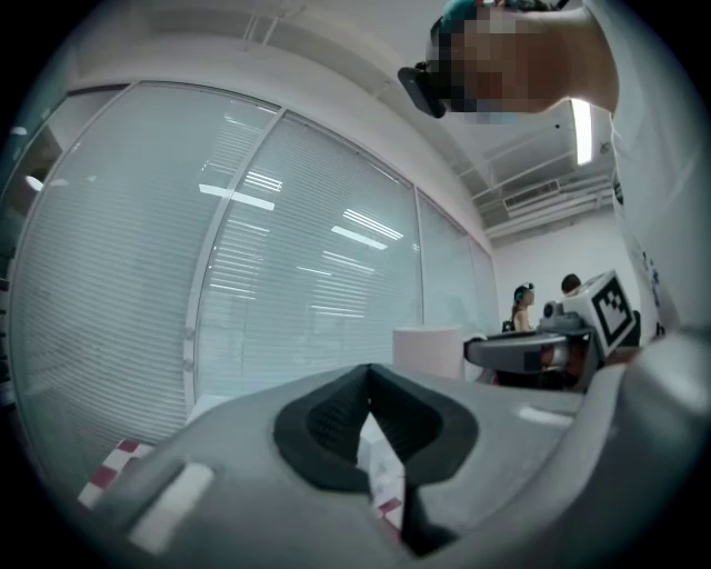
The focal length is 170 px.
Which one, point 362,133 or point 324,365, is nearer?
point 324,365

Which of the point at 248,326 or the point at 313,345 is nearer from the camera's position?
the point at 248,326

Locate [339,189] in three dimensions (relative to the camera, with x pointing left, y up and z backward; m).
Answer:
(0.110, 0.557, -0.906)

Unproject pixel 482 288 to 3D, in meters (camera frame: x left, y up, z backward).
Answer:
(-1.738, -0.060, -2.029)

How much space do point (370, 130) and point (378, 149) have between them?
0.250m

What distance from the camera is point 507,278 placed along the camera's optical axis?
8.221 feet

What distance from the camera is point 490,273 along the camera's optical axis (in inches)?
94.90

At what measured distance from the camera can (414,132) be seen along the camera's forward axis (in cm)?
178.6

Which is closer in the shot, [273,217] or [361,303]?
[273,217]

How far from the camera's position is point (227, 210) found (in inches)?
21.32

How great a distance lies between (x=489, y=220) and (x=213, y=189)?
13.366 ft

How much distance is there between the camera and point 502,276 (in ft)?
8.439

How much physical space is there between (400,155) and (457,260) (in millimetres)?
1228

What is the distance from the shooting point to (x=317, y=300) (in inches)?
28.38

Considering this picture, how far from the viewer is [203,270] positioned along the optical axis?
466mm

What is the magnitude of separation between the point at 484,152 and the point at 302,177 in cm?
273.2

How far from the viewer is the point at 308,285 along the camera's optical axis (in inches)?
27.93

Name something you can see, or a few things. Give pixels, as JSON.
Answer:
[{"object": "cup", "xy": [429, 350]}]
